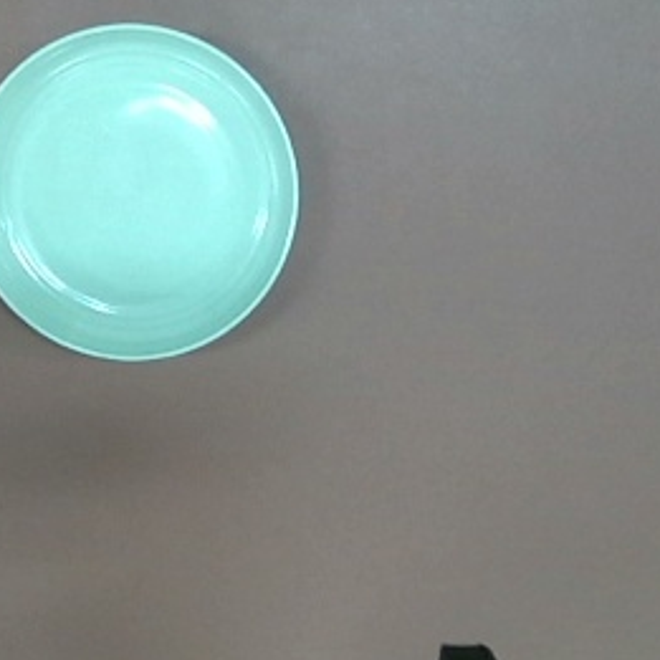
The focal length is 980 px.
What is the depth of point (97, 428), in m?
0.631
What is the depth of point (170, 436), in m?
0.630
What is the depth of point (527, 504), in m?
0.634
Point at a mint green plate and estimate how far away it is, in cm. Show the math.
Location: (130, 193)
Edge pixels: (131, 24), (131, 360)
Apparent size = 360 - 24 = 336 px
Real size ~ 19.9 cm
Distance = focal length * real size / apparent size = 980 * 19.9 / 336 = 58.0 cm
